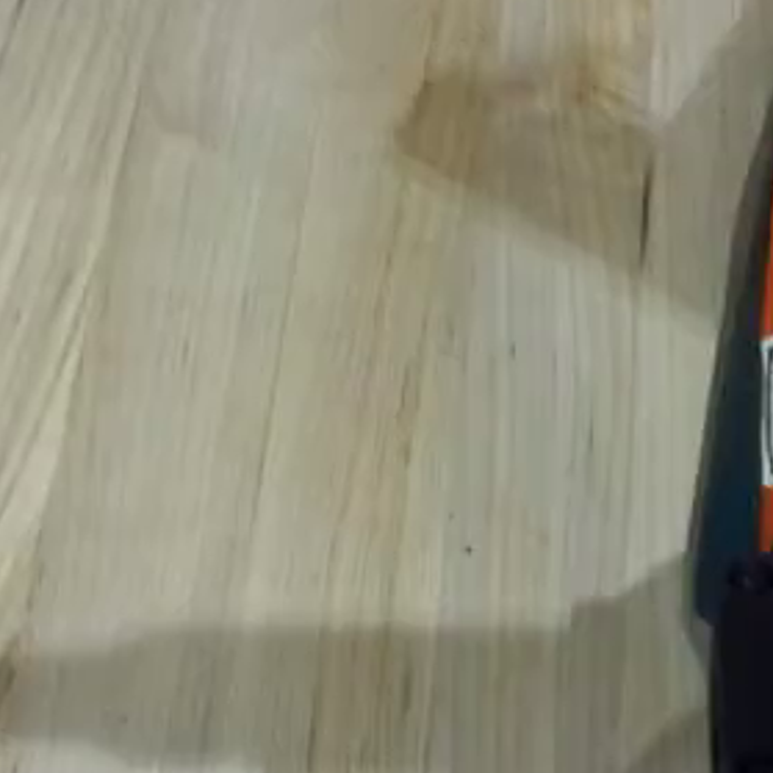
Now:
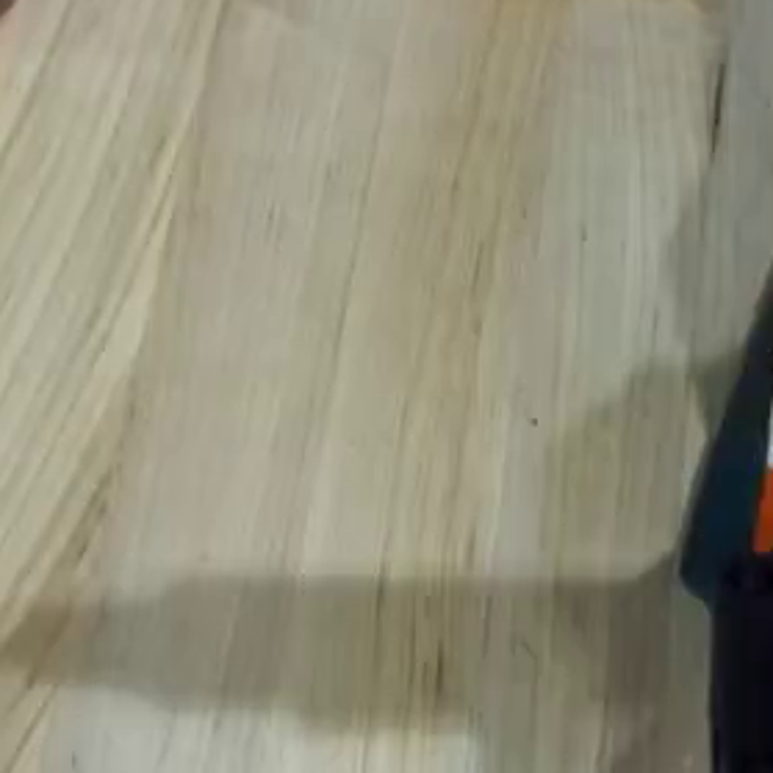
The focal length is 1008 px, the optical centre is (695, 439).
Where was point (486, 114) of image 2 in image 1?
[408, 235]
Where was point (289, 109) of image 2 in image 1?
[202, 239]
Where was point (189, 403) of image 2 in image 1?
[102, 555]
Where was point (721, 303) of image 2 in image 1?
[656, 417]
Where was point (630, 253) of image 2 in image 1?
[560, 370]
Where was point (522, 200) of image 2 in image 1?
[447, 322]
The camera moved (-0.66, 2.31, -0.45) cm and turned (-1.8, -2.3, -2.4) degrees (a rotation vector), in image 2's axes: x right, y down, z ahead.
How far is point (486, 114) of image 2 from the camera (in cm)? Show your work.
In image 1: (408, 235)
Lens distortion: small
Without the rotation = (408, 235) rotated by (1.8, 2.3, 2.4) degrees = (459, 193)
Parallax in y = 193 - 114 = 79 px
Pixels from centre = 193 - 439 = -246 px
Depth = (focal length × move down - pixels from centre × move ahead) / parallax = (1008 × 2.31 - (-246) × (-0.45)) / 79 = (2328.48 - 110.7) / 79 = 2217.78 / 79 = 28.1 cm
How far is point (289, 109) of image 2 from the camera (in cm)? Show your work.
In image 1: (202, 239)
Lens distortion: small
Without the rotation = (202, 239) rotated by (1.8, 2.3, 2.4) degrees = (257, 190)
Parallax in y = 190 - 109 = 81 px
Pixels from centre = 190 - 439 = -249 px
Depth = (focal length × move down - pixels from centre × move ahead) / parallax = (1008 × 2.31 - (-249) × (-0.45)) / 81 = (2328.48 - 112.05) / 81 = 2216.43 / 81 = 27.4 cm
